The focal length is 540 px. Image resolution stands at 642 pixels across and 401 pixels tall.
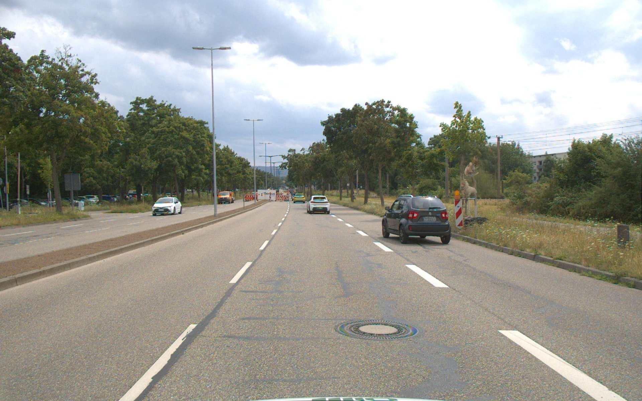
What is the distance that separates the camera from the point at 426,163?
34589 mm

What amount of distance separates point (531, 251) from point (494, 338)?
9111 millimetres

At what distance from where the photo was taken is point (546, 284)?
10014mm

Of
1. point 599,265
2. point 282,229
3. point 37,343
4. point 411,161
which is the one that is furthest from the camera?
point 411,161

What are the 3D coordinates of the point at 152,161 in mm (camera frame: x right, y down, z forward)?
(-22521, -4434, 69968)

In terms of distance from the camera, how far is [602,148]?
141 ft

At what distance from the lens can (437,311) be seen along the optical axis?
7.49 meters

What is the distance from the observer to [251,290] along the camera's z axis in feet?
29.5

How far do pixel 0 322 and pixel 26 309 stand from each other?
24.8 inches

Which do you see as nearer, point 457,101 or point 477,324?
point 477,324

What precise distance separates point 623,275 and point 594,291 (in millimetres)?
1440

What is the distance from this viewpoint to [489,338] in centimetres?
609

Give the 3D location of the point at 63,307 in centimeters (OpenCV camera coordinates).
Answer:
(-370, 148, 758)

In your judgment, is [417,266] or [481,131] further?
[481,131]

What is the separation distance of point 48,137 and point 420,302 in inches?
1535

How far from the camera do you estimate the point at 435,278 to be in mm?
10415

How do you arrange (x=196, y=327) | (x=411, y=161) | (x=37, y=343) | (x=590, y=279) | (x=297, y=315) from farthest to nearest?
(x=411, y=161) → (x=590, y=279) → (x=297, y=315) → (x=196, y=327) → (x=37, y=343)

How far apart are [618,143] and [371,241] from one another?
34.8 meters

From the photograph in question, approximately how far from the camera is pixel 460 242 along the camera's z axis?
1865 centimetres

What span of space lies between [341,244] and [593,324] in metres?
10.7

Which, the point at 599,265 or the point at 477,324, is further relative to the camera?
the point at 599,265

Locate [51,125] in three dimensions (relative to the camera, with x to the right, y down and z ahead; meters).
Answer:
(-18.95, -4.74, 37.25)

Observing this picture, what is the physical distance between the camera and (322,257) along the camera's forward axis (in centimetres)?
1377
